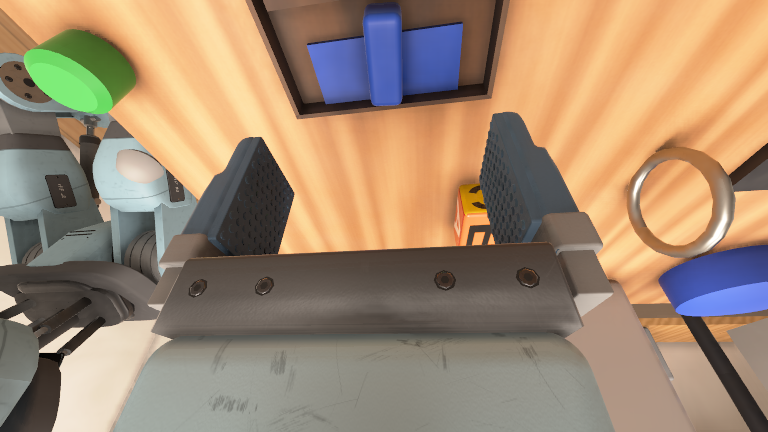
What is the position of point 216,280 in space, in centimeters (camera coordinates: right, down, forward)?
(-4.2, 1.6, 7.1)

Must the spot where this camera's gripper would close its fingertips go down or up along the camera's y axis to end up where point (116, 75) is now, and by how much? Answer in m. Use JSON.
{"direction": "up", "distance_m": 0.062}

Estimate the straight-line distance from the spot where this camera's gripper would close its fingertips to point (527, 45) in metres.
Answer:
0.129

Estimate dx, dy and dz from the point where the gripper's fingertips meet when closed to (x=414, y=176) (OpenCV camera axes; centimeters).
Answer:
(3.2, -1.2, 13.7)

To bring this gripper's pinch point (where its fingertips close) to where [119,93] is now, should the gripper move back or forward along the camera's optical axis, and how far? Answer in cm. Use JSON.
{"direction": "forward", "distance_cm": 5.1}

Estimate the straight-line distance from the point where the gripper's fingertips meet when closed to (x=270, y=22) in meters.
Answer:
0.107

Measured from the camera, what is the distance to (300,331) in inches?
2.39

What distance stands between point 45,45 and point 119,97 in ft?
0.117

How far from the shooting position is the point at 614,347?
377 mm

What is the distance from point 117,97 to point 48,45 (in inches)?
1.34

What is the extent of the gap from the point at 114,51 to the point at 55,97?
0.144 ft

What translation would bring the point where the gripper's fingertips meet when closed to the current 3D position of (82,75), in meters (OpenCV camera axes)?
(-0.171, -0.055, 0.031)

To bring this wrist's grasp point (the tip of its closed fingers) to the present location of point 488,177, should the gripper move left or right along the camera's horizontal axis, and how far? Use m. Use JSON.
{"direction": "right", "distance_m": 0.048}

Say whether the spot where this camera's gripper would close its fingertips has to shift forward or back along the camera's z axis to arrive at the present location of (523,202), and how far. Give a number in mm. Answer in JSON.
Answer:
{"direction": "back", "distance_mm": 46}

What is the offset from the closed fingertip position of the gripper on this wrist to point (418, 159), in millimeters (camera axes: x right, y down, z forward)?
(34, -24, 120)

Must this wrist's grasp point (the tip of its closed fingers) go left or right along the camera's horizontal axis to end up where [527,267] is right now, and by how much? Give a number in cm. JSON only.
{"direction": "right", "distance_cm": 3.5}

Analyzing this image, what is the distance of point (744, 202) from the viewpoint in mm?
286

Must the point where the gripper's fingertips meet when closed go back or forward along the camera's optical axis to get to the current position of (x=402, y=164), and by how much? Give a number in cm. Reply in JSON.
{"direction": "forward", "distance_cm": 12.5}

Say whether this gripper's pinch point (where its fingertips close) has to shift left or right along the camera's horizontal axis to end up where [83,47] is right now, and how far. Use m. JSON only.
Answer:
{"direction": "left", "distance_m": 0.173}

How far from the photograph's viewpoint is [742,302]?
1.180ft
